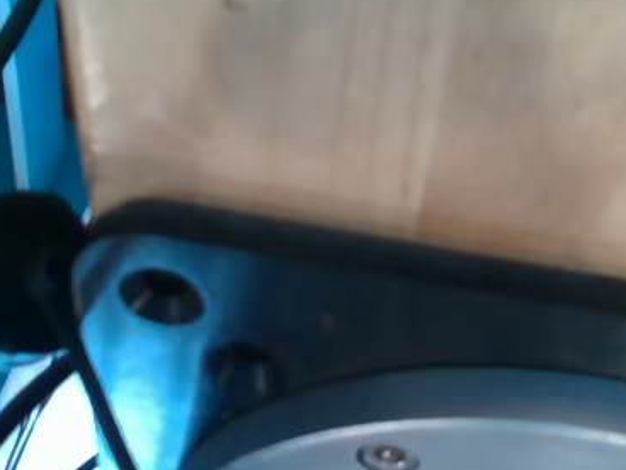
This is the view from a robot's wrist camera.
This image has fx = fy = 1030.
Seen from the camera, pixel 397,465 lies at a depth of 14.2 cm.
Between pixel 293,365 and pixel 113,63, the lens is nearest to pixel 113,63.
Pixel 315,368 has a depth from the camera of 14.6 cm.
The 3D distance between pixel 113,63 and pixel 233,240 comes to 2.7 cm.
The camera's distance to pixel 480,288 comes out to 13.2 cm.
